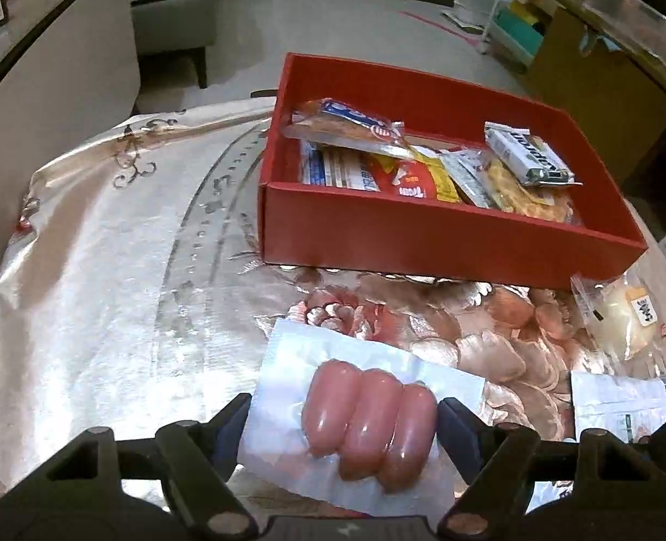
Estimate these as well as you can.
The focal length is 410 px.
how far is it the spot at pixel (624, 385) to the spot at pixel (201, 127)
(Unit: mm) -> 398mm
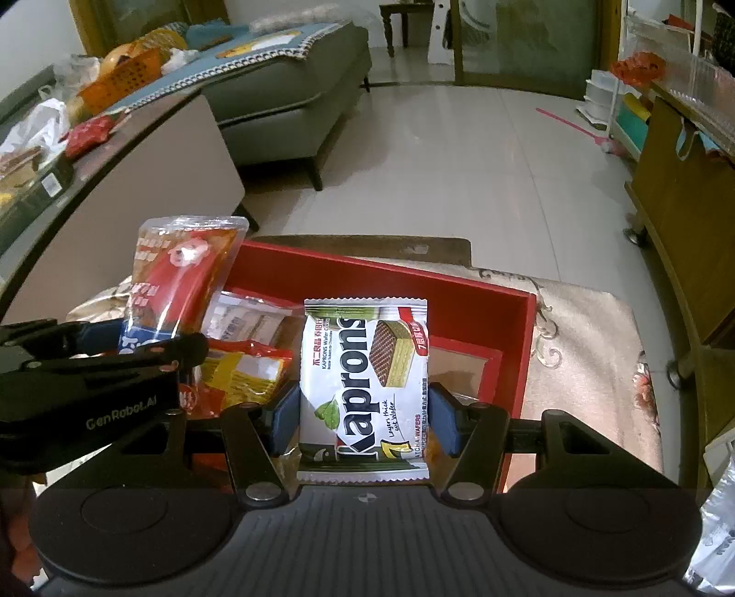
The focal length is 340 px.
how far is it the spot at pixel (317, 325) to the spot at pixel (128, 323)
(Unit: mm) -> 120mm
